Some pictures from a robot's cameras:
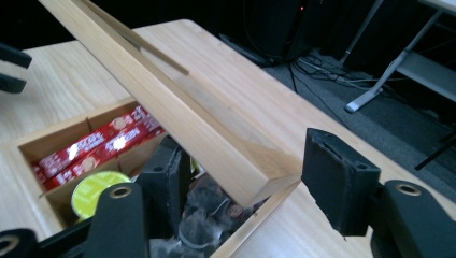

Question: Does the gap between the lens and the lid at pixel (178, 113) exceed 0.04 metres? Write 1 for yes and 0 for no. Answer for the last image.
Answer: 1

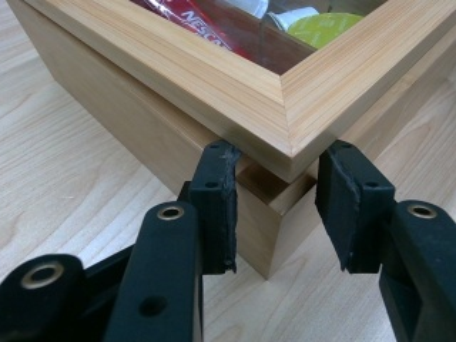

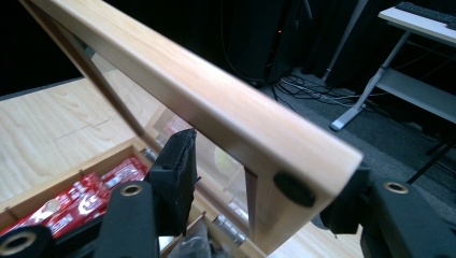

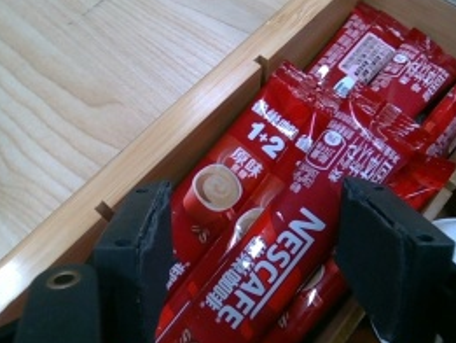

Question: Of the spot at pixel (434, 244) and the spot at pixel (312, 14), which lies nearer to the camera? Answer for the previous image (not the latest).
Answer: The spot at pixel (434, 244) is closer to the camera.

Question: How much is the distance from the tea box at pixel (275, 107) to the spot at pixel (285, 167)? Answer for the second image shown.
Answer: I'd say 0.018 metres.

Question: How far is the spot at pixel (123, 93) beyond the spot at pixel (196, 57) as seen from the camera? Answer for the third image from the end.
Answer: About 0.040 metres.

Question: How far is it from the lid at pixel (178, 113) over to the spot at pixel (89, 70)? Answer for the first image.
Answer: Roughly 0.442 metres in a straight line.

